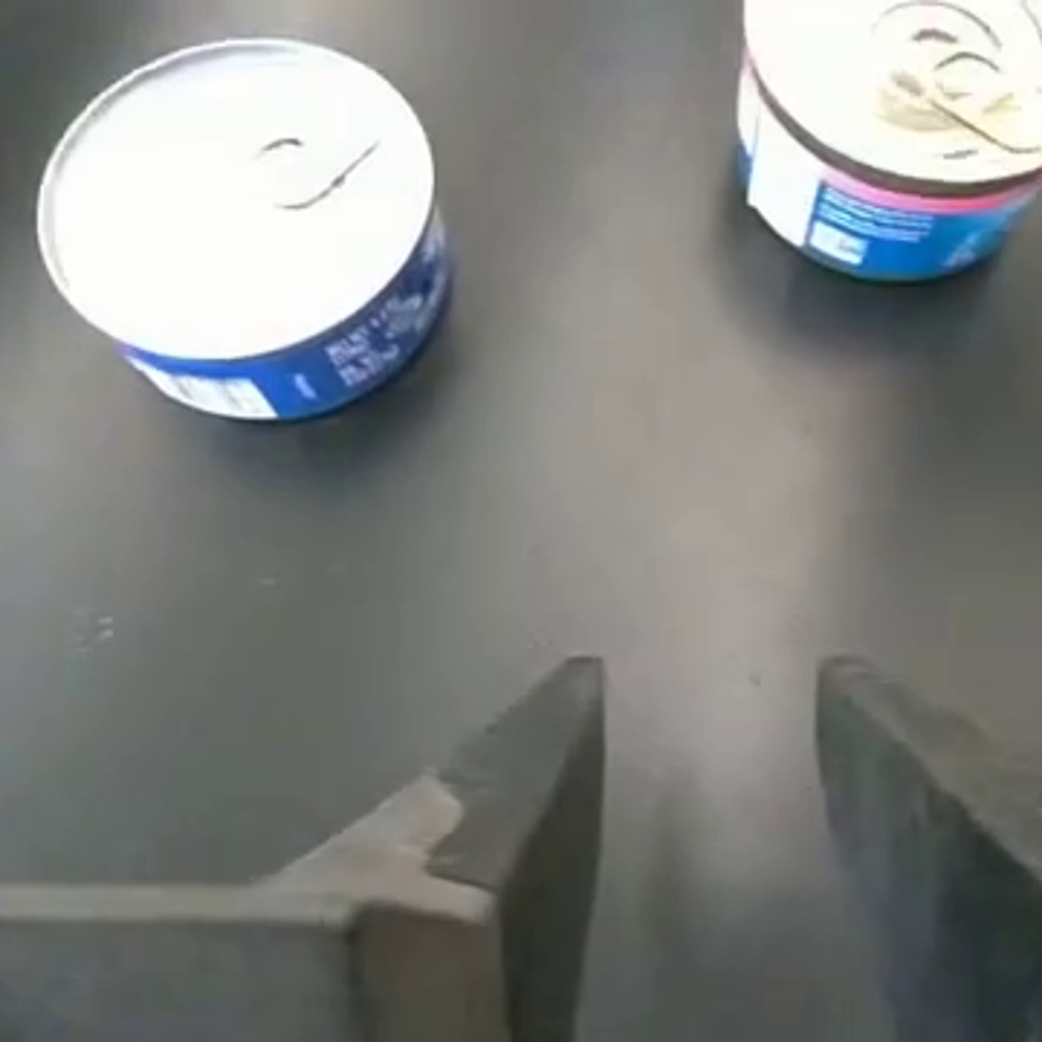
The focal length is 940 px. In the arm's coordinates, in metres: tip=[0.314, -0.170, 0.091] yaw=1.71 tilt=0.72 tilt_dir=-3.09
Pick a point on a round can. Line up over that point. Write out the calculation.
Round can: at (244, 235)
Going straight down, the gripper lands at: (640, 781)
Error right in the picture ~ -0.090 m
Error up in the picture ~ 0.114 m
Picture right, in the arm's axes = (cos(yaw), sin(yaw)) = (cos(1.71), sin(1.71)) = (-0.139, 0.990)
Picture up, in the arm's axes = (-sin(yaw), cos(yaw)) = (-0.990, -0.139)
Move = error right * picture right + error up * picture up = -0.090 * (-0.139, 0.990) + 0.114 * (-0.990, -0.139) = (-0.100, -0.105) m
Target = tip + move = (0.314, -0.170) + (-0.100, -0.105) = (0.214, -0.275) m
Distance to move = sqrt((-0.100)**2 + (-0.105)**2) = 0.145 m
Lined up to begin with (within 0.02 m)? 0.145 >= 0.02, so no
